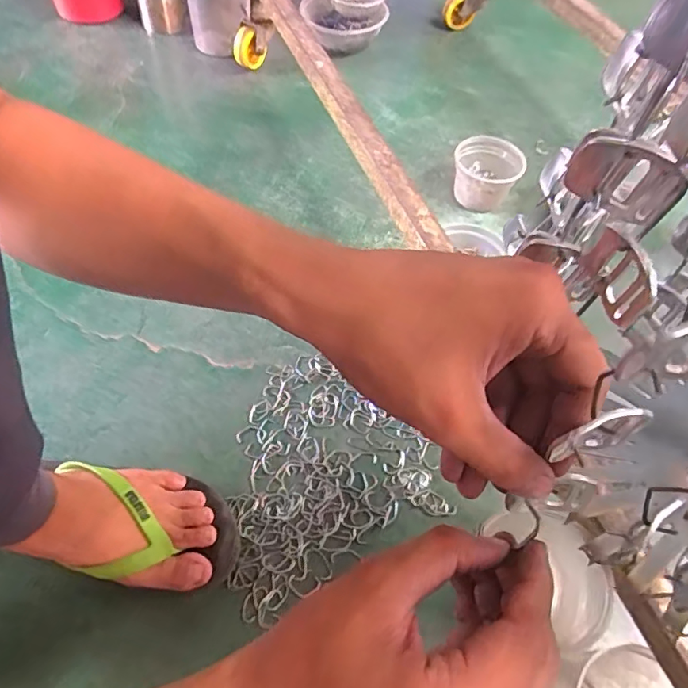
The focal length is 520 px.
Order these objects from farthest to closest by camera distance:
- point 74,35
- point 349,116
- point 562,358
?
point 74,35 > point 349,116 > point 562,358

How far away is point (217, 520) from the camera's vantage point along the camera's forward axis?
0.512 m

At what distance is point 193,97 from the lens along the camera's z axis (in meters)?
0.999

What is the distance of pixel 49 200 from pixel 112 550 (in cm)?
31.8

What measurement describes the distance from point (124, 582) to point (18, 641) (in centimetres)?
10.9

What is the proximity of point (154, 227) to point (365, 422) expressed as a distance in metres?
0.396

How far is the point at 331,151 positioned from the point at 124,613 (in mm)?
715

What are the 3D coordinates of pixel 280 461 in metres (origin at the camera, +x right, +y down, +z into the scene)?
(-0.069, 0.129, 0.569)

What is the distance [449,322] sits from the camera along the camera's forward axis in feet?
0.629

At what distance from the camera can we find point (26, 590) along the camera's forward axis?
0.488m

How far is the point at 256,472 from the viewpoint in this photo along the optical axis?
56.0 cm

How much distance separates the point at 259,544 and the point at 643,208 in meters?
0.455

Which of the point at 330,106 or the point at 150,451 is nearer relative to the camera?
the point at 150,451

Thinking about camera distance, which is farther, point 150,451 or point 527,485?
point 150,451

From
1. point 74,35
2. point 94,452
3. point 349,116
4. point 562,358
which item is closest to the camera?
point 562,358

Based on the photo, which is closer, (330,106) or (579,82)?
(330,106)

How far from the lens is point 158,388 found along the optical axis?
60.8 cm

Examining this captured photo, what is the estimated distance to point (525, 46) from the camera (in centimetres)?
112.0

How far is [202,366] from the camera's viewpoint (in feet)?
2.054

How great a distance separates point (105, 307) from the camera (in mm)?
665

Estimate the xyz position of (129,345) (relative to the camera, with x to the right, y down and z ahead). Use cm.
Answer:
(-26.4, 0.2, 63.9)

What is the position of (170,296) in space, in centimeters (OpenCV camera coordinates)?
(-9.5, -2.6, 28.5)

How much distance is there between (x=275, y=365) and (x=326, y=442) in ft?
0.385
